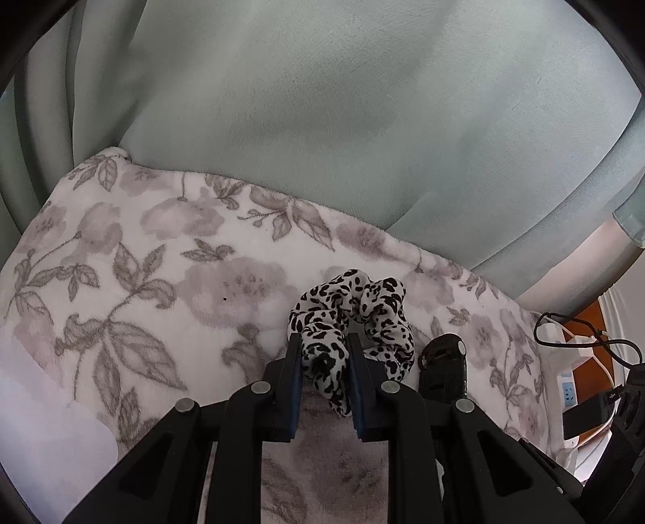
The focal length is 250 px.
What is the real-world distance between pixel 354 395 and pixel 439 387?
8.9 centimetres

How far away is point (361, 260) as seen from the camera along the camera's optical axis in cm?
20.1

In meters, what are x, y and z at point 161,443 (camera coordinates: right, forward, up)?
(-0.045, 0.047, -0.047)

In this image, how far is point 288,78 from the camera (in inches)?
4.76

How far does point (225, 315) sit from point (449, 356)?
0.14m

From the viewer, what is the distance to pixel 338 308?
0.13 m

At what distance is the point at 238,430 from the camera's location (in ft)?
0.18

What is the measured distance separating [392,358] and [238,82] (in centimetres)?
19.9

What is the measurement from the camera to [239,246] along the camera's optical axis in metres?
0.17

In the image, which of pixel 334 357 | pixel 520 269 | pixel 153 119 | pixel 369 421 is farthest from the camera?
pixel 520 269

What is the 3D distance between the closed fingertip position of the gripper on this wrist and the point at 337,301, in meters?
0.02

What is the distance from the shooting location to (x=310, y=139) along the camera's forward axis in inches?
6.45

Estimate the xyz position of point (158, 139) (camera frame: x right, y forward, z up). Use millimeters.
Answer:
(-150, 166, 127)

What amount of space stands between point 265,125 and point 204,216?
85mm

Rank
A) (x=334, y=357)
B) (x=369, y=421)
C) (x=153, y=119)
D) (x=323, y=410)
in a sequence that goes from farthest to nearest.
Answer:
(x=153, y=119)
(x=323, y=410)
(x=334, y=357)
(x=369, y=421)

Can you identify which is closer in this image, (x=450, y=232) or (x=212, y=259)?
(x=212, y=259)

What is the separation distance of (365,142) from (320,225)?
3.05 inches

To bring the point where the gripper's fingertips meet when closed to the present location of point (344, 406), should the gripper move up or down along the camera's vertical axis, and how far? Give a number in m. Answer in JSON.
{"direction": "down", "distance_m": 0.023}

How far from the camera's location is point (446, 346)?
0.477 feet

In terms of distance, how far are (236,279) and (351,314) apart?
0.08 metres

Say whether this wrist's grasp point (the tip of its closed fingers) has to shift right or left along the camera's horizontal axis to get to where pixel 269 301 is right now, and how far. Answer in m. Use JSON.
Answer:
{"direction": "left", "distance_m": 0.032}

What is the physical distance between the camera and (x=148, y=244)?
0.14m

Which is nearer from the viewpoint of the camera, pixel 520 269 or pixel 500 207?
pixel 500 207

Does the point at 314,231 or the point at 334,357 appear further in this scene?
the point at 314,231

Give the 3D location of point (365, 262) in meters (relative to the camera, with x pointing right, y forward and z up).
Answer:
(0.036, 0.201, 0.012)

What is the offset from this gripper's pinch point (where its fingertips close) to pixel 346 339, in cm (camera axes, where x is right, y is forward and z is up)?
(1.1, -2.1, 0.7)

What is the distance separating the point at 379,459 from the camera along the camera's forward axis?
0.365ft
